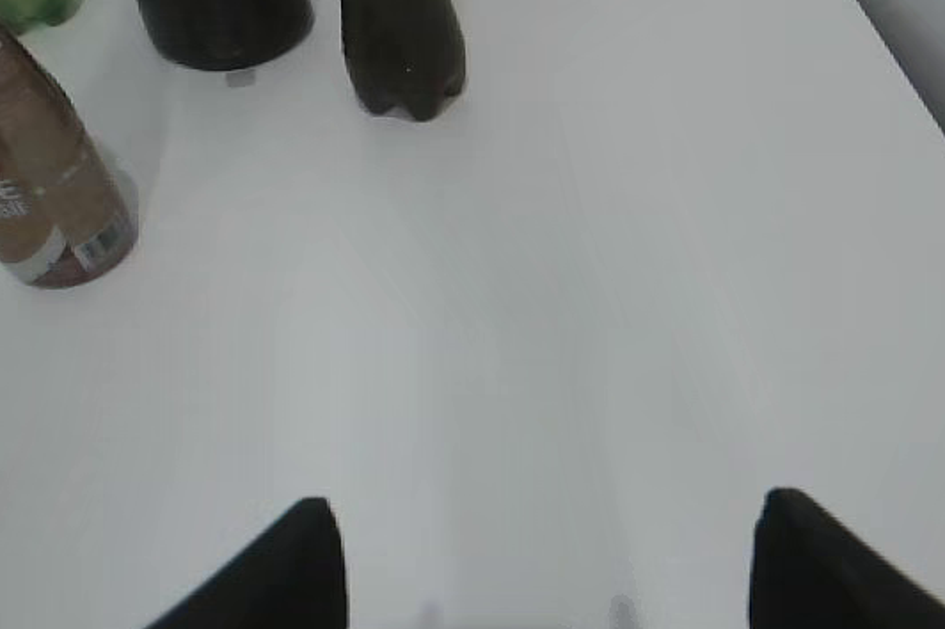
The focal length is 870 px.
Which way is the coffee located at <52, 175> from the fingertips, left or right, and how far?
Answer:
left 18.3 cm
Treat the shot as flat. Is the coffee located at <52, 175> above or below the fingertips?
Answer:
above
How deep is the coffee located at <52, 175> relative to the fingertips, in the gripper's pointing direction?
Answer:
23.7 cm
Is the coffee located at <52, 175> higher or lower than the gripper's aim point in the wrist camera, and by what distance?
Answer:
up 0.8 cm
